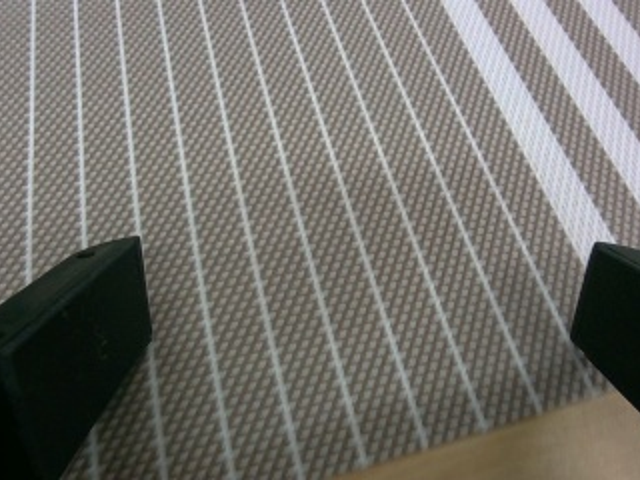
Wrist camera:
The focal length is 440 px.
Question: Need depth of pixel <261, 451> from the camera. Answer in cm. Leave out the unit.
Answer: 8.6

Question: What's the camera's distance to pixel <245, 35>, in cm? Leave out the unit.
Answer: 13.3

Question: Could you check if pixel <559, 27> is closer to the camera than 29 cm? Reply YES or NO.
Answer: YES.

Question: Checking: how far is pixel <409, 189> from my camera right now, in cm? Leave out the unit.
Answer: 11.2

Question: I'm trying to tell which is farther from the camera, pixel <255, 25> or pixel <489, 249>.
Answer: pixel <255, 25>

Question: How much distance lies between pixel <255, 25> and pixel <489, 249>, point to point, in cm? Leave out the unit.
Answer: 9.7

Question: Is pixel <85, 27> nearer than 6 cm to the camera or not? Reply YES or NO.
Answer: NO.

